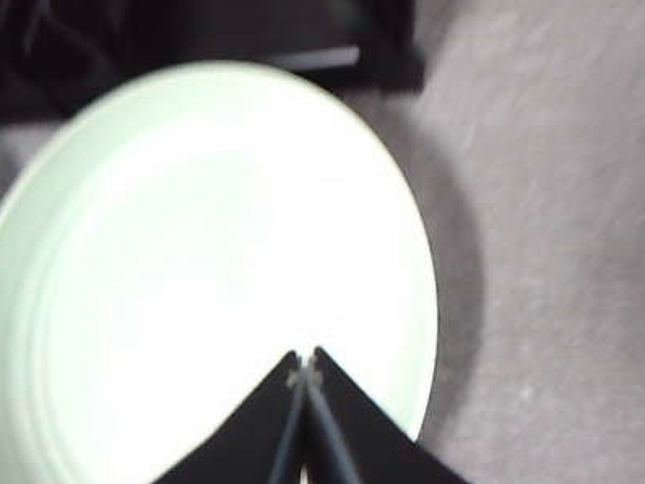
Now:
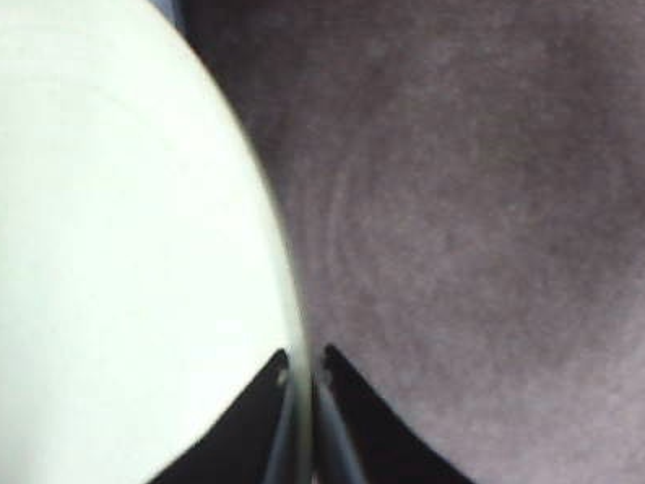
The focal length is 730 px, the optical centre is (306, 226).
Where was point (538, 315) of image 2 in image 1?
hidden
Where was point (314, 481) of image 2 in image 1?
on the gripper
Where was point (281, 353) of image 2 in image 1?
on the gripper
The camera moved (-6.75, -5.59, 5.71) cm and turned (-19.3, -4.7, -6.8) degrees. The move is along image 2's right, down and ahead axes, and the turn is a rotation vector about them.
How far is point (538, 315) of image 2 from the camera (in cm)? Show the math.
Match in image 1: hidden, so can't triangulate
Depth by eye ~ 21.7 cm
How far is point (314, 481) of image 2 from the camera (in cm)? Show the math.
Match in image 1: it moves with the camera, so can't triangulate
Depth by eye ~ 12.0 cm
